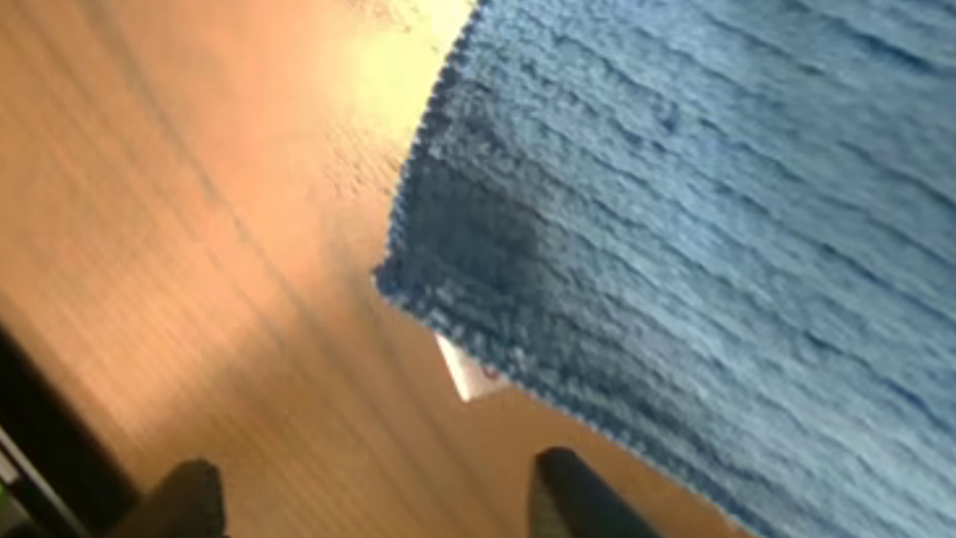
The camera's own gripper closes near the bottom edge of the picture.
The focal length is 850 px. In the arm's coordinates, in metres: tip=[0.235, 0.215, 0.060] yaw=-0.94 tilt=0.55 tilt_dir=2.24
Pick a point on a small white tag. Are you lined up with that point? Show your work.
Small white tag: pixel (458, 369)
Where the gripper would land: (573, 256)
Error right in the picture ~ -0.021 m
Error up in the picture ~ -0.034 m
Picture right, in the arm's axes = (cos(yaw), sin(yaw)) = (cos(-0.94), sin(-0.94)) = (0.590, -0.808)
Picture up, in the arm's axes = (-sin(yaw), cos(yaw)) = (0.808, 0.590)
Move = error right * picture right + error up * picture up = -0.021 * (0.590, -0.808) + (-0.034) * (0.808, 0.590) = (-0.040, -0.003) m
New position = tip + move = (0.235, 0.215) + (-0.040, -0.003) = (0.195, 0.212) m
Length of the move = sqrt((-0.040)**2 + (-0.003)**2) = 0.040 m
Lined up (within 0.02 m)? 0.040 >= 0.02, so no
